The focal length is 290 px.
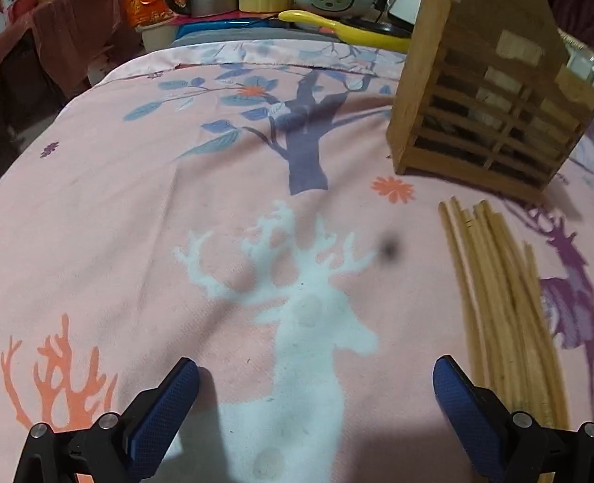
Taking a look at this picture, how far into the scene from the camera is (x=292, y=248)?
0.149 meters

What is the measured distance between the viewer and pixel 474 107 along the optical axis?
0.150 meters

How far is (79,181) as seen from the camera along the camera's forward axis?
178 millimetres

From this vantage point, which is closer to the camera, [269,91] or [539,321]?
[539,321]

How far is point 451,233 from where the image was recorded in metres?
0.168

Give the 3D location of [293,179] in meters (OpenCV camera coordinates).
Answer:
(-0.002, -0.039, 0.181)

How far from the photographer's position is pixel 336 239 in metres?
0.155

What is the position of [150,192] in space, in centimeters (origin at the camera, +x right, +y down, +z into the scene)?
(-9.4, -3.4, 16.9)

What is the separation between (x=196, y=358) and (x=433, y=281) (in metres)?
0.126

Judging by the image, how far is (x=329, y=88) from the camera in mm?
277

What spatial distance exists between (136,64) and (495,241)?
50.7 centimetres

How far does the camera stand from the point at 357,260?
0.487 feet

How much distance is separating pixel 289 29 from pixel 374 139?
0.505 m

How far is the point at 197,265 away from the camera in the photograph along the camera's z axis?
140 millimetres

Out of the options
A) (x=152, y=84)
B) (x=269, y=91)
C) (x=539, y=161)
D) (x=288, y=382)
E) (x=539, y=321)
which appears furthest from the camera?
(x=152, y=84)

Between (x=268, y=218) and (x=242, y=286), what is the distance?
4.4 centimetres

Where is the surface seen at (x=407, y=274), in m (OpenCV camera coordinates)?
(0.059, 0.017, 0.146)

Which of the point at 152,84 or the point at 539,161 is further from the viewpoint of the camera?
the point at 152,84

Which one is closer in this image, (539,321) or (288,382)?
(288,382)

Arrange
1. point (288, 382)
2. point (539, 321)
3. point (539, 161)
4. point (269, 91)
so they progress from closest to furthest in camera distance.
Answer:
point (288, 382)
point (539, 321)
point (539, 161)
point (269, 91)

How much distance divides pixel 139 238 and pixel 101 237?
0.030 meters

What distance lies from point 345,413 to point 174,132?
22.8 cm

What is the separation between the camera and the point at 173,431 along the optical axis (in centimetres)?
7.8
